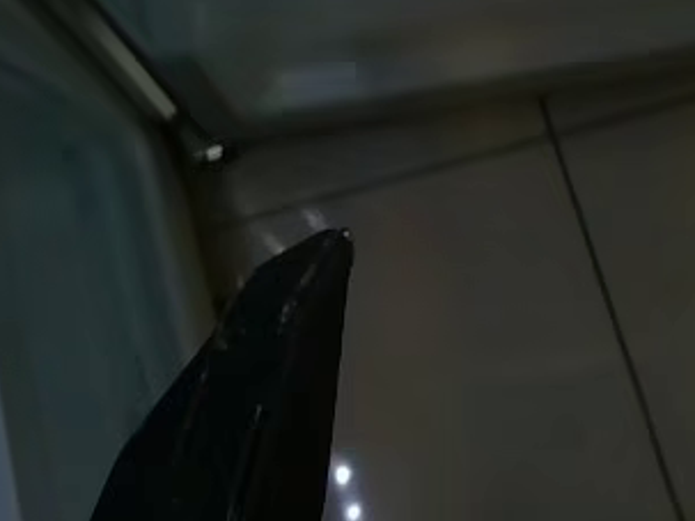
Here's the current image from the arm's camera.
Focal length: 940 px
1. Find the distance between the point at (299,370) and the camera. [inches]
Approximately 3.4 inches.
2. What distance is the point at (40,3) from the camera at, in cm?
I'd say 39.6 centimeters.
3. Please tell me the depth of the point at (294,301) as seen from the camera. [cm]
Roughly 9.3 centimeters.
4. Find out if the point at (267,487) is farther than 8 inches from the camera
No
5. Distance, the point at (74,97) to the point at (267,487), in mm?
They're about 398 millimeters apart.
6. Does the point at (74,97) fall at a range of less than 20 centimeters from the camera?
No
